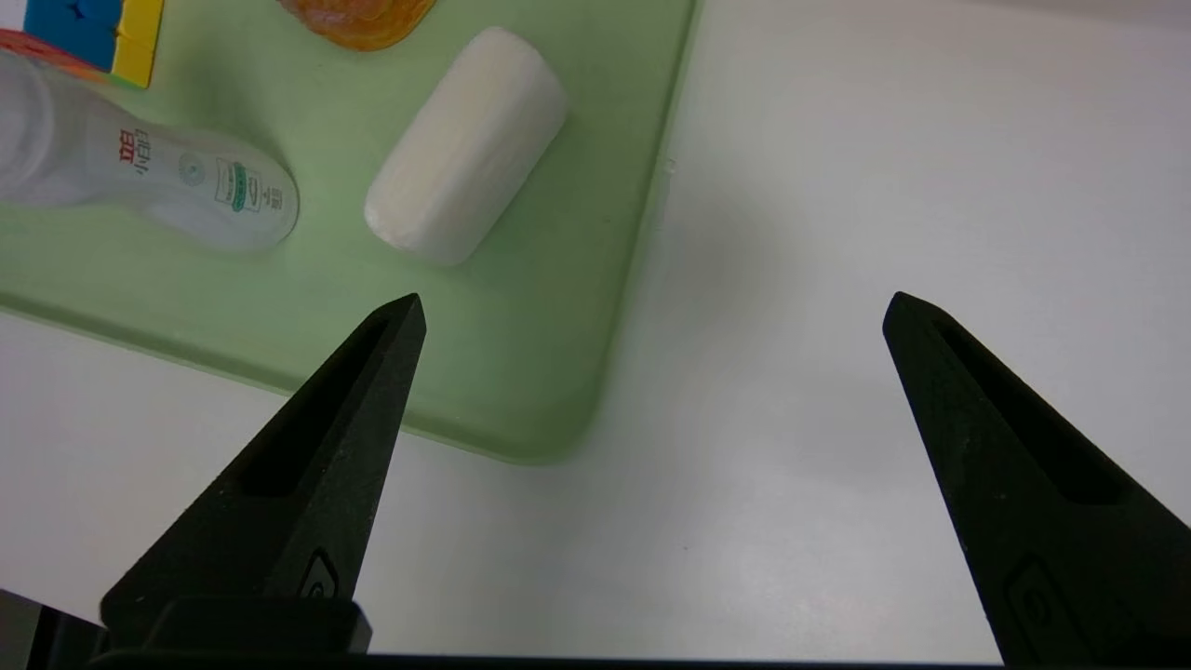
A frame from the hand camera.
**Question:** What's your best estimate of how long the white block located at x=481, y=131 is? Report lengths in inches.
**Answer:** It's 3.3 in long.

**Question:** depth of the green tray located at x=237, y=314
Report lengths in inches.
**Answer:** Somewhere near 11.3 in.

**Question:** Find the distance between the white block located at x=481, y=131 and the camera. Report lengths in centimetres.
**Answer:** 20.6 cm.

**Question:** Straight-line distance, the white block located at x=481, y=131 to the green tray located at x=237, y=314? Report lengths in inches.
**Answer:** Looks like 6.5 in.

